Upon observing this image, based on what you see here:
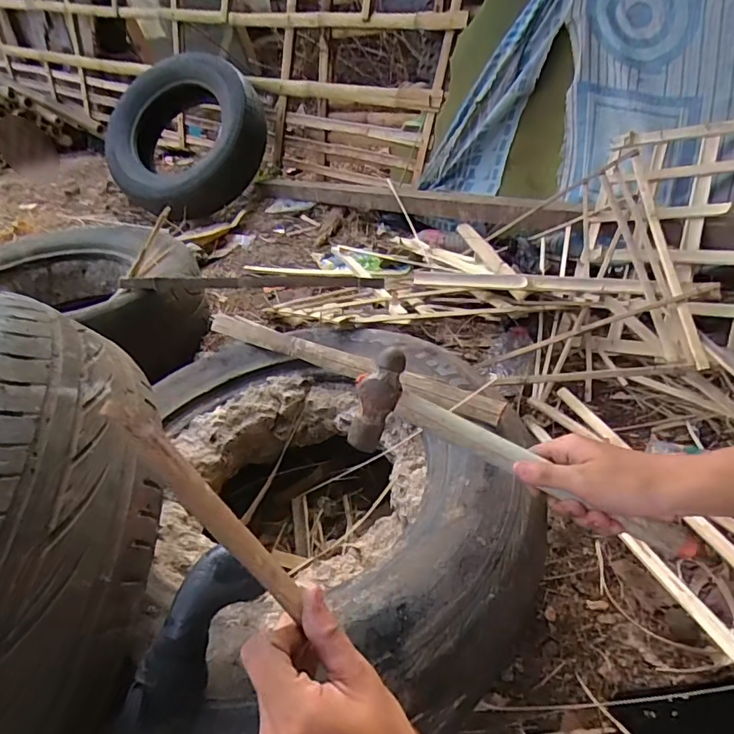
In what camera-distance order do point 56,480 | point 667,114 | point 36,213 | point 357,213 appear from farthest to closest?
point 36,213 > point 357,213 > point 667,114 > point 56,480

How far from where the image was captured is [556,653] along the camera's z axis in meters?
0.568

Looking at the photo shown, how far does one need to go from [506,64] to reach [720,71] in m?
0.516

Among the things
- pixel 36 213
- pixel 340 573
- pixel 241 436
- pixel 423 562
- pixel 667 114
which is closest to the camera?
pixel 423 562

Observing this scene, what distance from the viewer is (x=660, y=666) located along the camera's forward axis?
0.543m

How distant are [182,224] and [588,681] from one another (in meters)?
1.888

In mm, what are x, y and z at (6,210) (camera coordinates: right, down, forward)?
(-1566, -681, 2199)

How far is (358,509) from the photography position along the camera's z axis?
0.736 metres

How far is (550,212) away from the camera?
120.9 centimetres

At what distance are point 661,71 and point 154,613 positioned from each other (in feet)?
5.118

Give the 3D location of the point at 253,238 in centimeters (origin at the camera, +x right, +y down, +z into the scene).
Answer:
(-38.5, -43.5, 171.4)

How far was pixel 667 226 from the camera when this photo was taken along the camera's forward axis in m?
1.060

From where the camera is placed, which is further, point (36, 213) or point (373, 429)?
point (36, 213)

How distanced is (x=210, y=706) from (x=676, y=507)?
0.377 metres

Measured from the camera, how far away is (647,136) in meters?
1.148

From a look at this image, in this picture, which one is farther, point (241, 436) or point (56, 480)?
point (241, 436)

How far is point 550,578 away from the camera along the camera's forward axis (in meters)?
0.635

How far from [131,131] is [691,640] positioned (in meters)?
2.403

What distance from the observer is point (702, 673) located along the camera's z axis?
52.6 cm

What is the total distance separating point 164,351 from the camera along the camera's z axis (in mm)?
1093

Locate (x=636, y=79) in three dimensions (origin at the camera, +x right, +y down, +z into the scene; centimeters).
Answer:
(67.6, -72.2, 126.7)

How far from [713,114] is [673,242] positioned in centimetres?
41.1

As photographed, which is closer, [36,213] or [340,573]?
[340,573]
